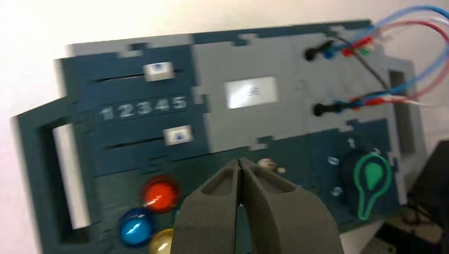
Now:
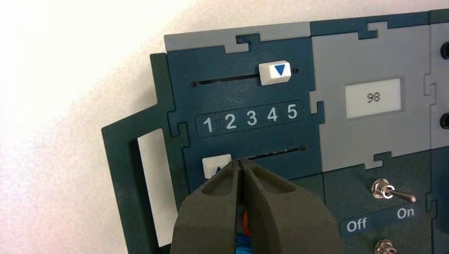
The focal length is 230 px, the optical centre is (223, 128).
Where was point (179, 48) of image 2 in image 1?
[79, 54]
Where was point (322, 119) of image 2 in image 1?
[206, 109]
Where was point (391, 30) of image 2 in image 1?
[259, 39]
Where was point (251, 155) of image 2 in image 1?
[146, 138]
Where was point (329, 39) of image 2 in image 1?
[207, 46]
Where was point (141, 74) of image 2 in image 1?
hidden
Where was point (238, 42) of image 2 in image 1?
[128, 49]
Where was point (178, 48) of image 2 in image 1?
[79, 55]
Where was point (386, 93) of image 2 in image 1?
[263, 88]
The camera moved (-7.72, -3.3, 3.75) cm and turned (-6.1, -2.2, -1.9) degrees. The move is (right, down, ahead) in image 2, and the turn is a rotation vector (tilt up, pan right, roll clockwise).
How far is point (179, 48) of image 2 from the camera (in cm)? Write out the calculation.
Match in image 1: (79, 54)
Lens distortion: small
With the camera's turn undone = (79, 54) rotated by (6.1, 2.2, 1.9) degrees = (88, 23)
Disparity in x = 88 − 179 = -91 px
Pixels from centre = 88 − 223 = -135 px
Depth = (focal length × move right − pixels from centre × move ahead) / disparity = (230 × (-7.72) − (-135) × 3.75) / (-91) = (-1775.6 − (-506.25)) / (-91) = -1269.35 / (-91) = 13.9 cm
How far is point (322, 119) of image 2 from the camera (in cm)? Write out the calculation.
Match in image 1: (206, 109)
Lens distortion: small
With the camera's turn undone = (206, 109) rotated by (6.1, 2.2, 1.9) degrees = (216, 84)
Disparity in x = 216 − 322 = -106 px
Pixels from centre = 216 − 223 = -7 px
Depth = (focal length × move right − pixels from centre × move ahead) / disparity = (230 × (-7.72) − (-7) × 3.75) / (-106) = (-1775.6 − (-26.25)) / (-106) = -1749.35 / (-106) = 16.5 cm
